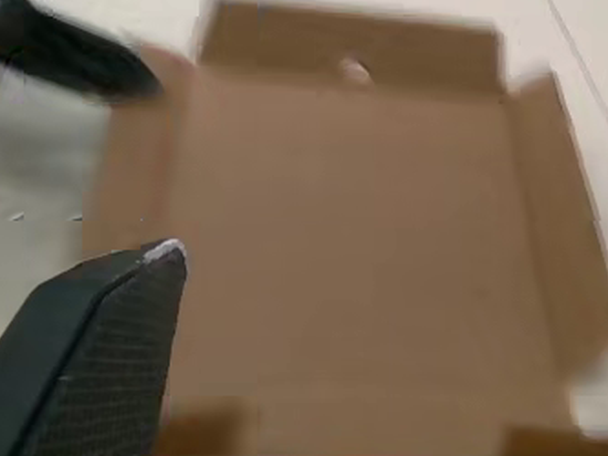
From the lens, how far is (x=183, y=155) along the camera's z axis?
1.179ft

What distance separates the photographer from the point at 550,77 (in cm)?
38.5

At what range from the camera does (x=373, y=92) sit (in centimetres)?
40.9

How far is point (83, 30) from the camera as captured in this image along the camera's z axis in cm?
33.3

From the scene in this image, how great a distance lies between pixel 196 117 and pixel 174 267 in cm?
28.7

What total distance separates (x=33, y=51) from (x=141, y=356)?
27.5 centimetres

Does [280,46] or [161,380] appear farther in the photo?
[280,46]

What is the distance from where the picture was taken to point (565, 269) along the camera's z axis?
1.074 ft

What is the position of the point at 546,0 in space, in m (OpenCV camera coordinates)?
(0.197, -0.185, 0.559)

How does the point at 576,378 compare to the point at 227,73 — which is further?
the point at 227,73

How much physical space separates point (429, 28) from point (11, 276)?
0.807ft

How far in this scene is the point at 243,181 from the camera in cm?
35.6

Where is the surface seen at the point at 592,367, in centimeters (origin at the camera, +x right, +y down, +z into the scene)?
(12.1, 5.9, 29.3)

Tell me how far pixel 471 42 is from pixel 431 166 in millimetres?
79

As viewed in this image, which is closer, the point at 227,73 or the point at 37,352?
the point at 37,352

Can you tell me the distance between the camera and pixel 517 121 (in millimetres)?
400

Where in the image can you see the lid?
(340, 192)

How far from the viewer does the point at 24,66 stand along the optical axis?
328 millimetres
